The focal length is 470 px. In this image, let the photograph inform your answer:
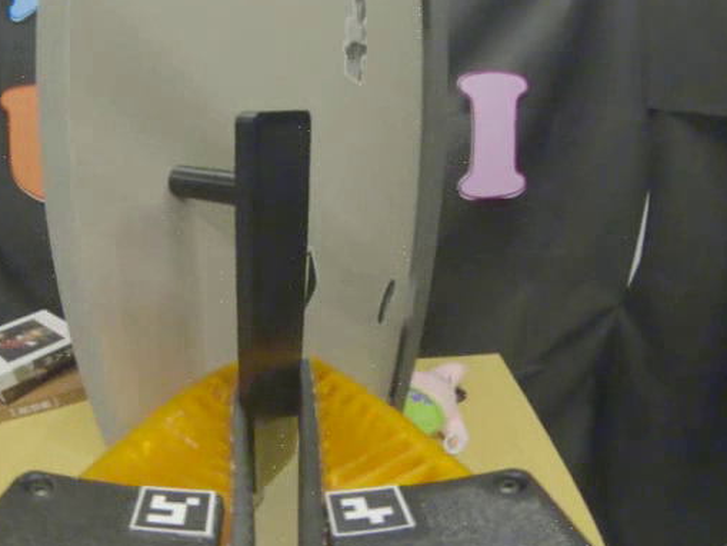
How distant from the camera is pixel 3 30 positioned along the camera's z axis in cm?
70.5

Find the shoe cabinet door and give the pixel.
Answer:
[196,92]

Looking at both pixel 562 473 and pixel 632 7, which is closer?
pixel 562 473

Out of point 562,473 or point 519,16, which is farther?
point 519,16

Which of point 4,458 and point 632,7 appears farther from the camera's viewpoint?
point 632,7

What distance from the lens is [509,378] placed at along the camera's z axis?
3.072ft

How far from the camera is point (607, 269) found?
1128 mm

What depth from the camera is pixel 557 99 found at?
0.95m

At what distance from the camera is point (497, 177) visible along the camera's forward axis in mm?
1003

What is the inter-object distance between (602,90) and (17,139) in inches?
54.25

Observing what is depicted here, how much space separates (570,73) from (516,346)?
79.1 centimetres

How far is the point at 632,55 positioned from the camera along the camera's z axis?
0.90m

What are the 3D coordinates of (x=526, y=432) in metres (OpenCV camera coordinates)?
(0.299, 0.332, 0.761)

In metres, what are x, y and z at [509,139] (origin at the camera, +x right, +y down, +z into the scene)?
(0.335, -0.321, 0.969)

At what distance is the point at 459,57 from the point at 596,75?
0.36m

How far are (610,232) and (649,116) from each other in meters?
0.35

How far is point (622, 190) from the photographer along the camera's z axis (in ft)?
3.42

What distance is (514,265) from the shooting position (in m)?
1.11
